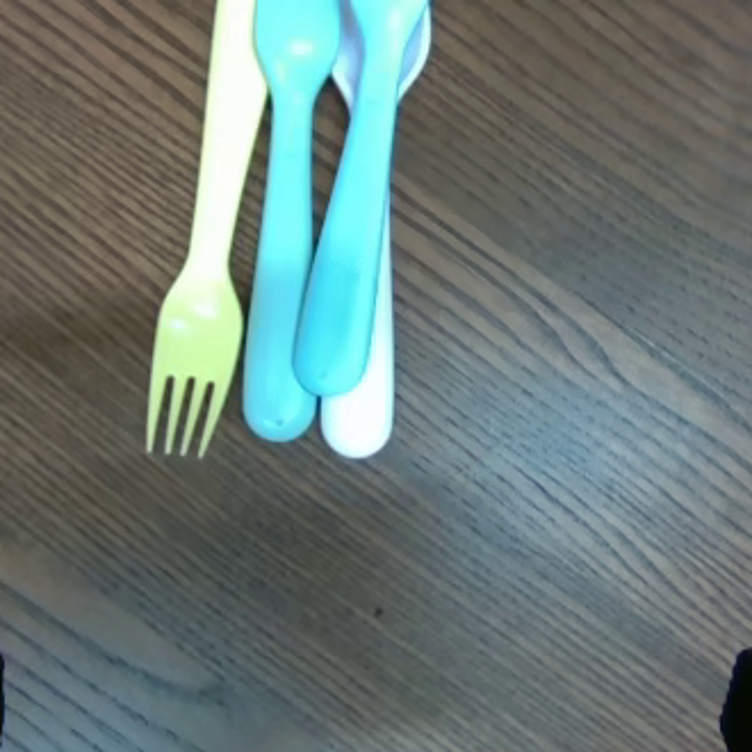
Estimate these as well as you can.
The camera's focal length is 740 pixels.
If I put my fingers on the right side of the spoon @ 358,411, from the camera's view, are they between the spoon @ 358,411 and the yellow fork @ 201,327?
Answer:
no
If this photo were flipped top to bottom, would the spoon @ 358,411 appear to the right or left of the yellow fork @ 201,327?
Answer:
right
